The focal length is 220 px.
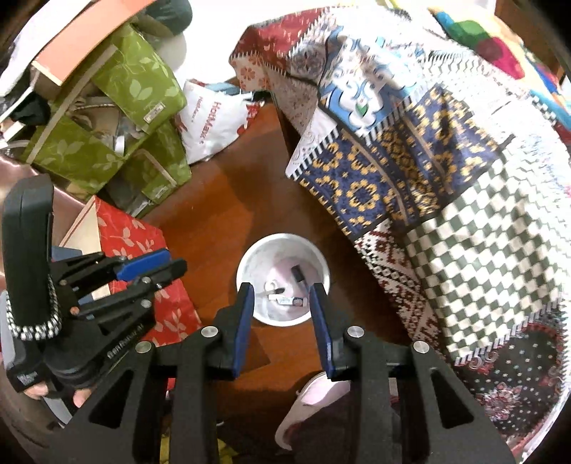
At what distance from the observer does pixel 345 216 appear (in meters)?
0.291

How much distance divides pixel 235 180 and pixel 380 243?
58.5cm

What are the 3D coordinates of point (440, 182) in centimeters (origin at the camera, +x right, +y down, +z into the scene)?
(17.0, -5.7, 18.2)

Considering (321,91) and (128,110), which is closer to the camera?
(321,91)

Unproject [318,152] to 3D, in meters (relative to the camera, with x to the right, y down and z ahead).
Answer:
(0.049, -0.104, 0.258)

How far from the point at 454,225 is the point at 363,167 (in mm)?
130

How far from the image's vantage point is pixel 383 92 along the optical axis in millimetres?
181

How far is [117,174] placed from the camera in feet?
1.865

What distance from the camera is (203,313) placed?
2.096 feet

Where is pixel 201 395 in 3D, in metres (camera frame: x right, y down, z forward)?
(-0.023, 0.047, 0.049)

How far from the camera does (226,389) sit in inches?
21.99

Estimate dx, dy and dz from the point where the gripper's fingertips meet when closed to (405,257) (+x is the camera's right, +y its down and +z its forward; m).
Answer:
(0.158, -0.010, 0.113)

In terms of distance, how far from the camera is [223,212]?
71.7 centimetres

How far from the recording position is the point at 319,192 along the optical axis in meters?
0.296

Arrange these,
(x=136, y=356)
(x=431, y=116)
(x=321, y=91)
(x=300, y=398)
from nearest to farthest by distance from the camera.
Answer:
(x=136, y=356)
(x=431, y=116)
(x=321, y=91)
(x=300, y=398)

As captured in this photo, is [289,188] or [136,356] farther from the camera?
[289,188]

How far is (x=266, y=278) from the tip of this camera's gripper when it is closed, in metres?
0.463

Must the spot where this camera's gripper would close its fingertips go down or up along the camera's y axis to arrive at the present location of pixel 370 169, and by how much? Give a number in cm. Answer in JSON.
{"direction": "up", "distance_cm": 11.9}

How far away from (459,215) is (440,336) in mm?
160

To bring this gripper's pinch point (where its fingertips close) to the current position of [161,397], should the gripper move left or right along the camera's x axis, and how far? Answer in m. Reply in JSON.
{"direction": "left", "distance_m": 0.045}

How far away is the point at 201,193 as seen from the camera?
2.488ft

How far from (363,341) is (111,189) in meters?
0.865

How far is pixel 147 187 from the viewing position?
0.685 metres

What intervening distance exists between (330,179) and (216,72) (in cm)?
91.1

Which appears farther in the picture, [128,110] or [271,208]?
[271,208]

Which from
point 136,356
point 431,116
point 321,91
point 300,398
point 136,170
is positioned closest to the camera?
point 136,356

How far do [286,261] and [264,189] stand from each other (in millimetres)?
258
